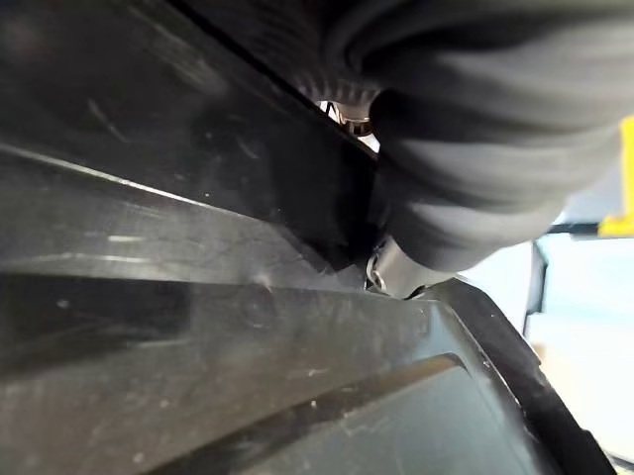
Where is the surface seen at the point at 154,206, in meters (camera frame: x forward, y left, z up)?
(0.093, 0.051, 0.015)

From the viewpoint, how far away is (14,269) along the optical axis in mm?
71

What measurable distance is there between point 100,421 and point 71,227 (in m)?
0.05

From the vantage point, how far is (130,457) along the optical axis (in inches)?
2.99

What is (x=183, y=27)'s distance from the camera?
0.288 feet

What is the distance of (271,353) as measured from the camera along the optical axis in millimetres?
111

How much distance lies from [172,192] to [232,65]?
44 mm

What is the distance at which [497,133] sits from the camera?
0.08 m

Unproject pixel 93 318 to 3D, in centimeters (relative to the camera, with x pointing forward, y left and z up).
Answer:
(8.0, 5.9, -1.6)

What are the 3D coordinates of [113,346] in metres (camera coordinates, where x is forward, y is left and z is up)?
(0.081, 0.055, -0.024)

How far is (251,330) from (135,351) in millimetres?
35

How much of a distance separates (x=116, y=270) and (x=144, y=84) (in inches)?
2.03

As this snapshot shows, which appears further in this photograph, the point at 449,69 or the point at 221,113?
the point at 221,113

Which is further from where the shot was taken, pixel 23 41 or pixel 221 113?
pixel 221 113

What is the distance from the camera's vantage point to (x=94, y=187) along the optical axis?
8.4 centimetres

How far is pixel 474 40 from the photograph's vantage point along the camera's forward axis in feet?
0.21

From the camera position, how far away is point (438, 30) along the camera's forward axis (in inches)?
2.74

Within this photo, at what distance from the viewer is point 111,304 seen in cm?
8.4

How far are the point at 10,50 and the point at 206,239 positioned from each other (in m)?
0.06

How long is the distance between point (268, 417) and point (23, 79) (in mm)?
111
